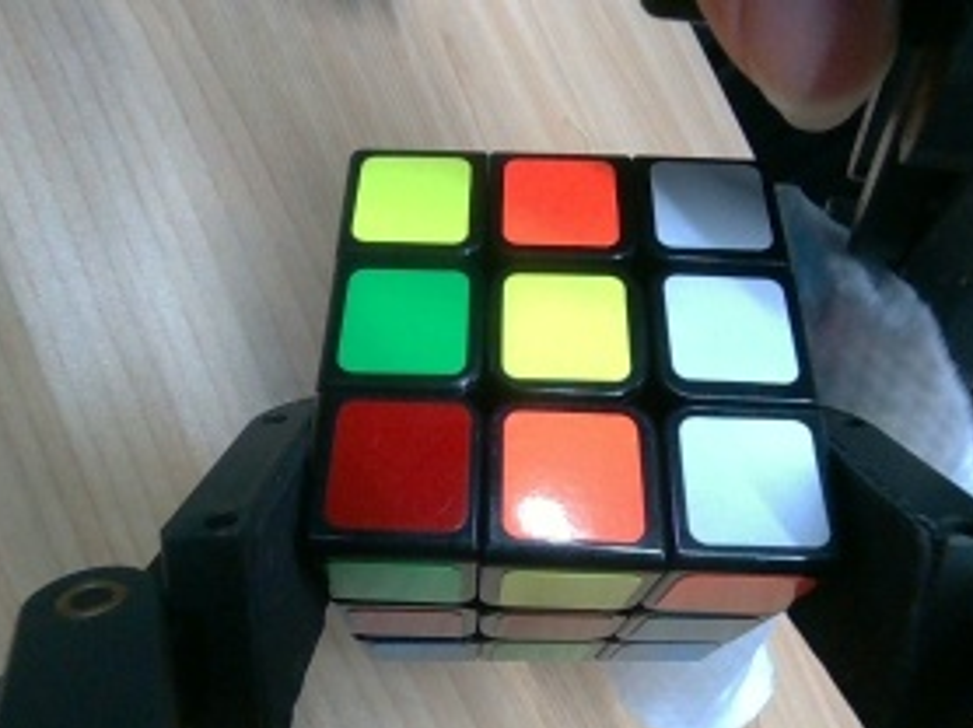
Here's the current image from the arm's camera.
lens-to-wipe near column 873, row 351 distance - 105 millimetres
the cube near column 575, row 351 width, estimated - 48 millimetres
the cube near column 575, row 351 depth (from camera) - 77 millimetres
